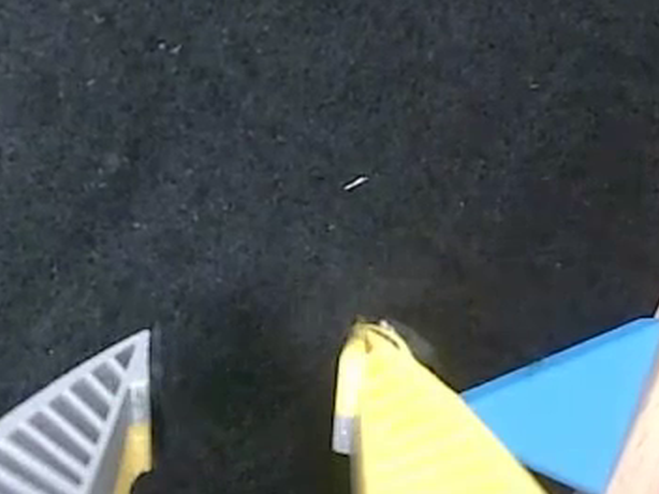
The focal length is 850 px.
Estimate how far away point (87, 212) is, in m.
0.15
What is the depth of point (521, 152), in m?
0.16
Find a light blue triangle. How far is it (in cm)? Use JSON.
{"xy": [573, 399], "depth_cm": 15.0}
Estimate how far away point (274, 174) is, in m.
0.15
